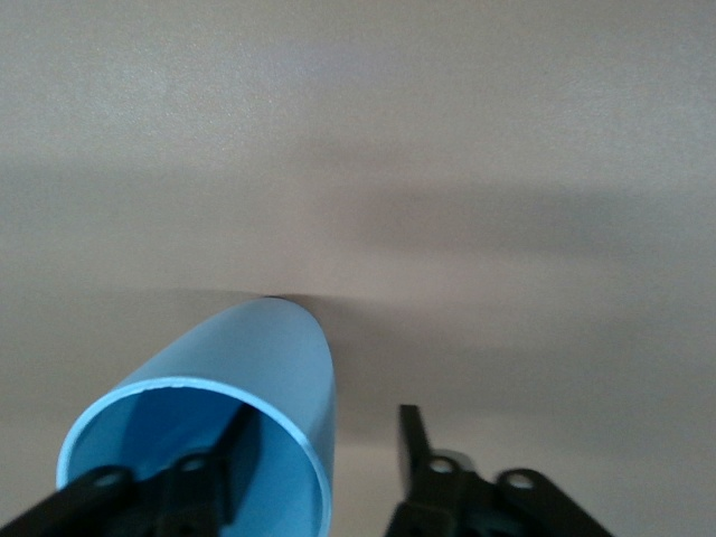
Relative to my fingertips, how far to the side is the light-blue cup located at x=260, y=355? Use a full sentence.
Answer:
The off-center distance of the light-blue cup located at x=260, y=355 from the gripper centerline is 2.1 centimetres to the left.
